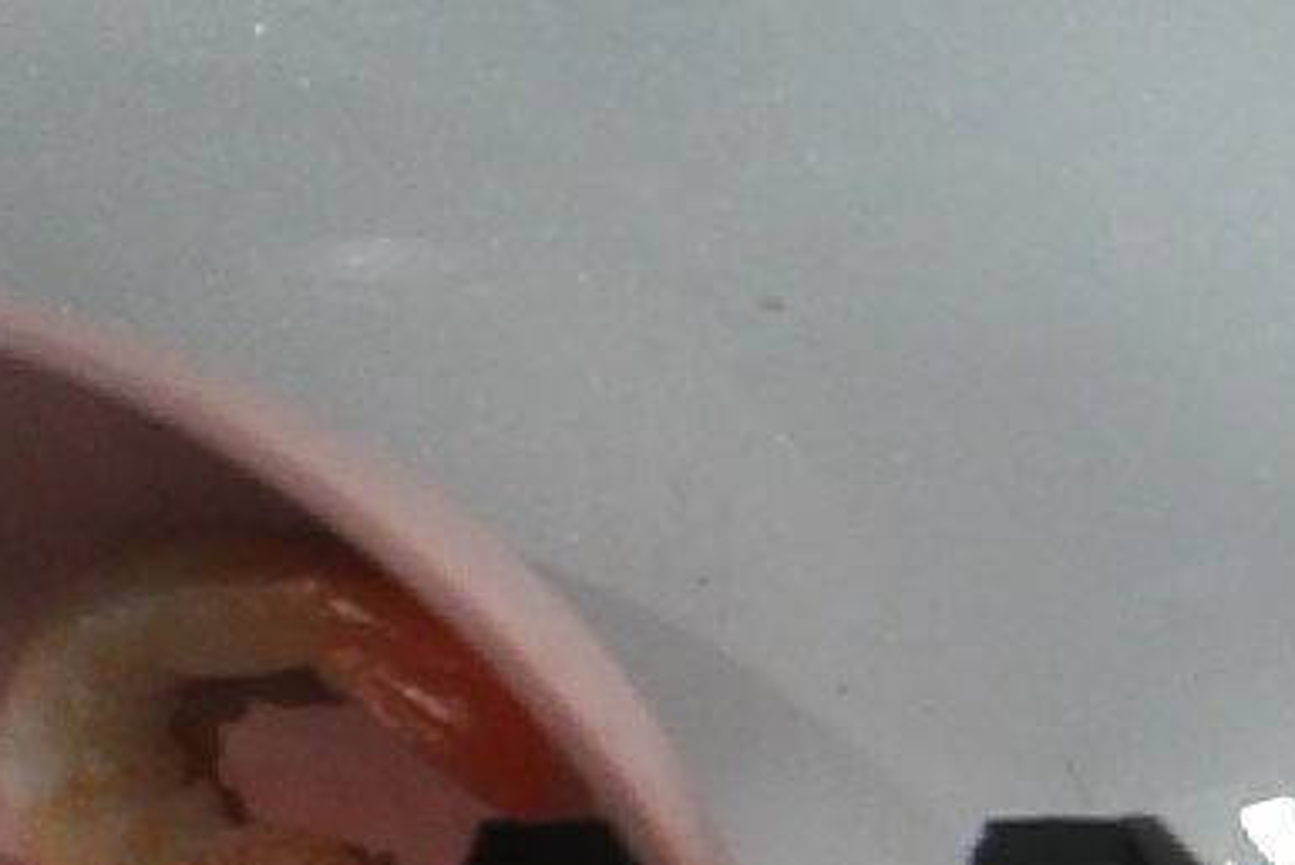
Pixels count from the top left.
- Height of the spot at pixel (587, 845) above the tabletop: 5 cm
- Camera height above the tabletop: 16 cm
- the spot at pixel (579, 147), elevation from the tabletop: 0 cm
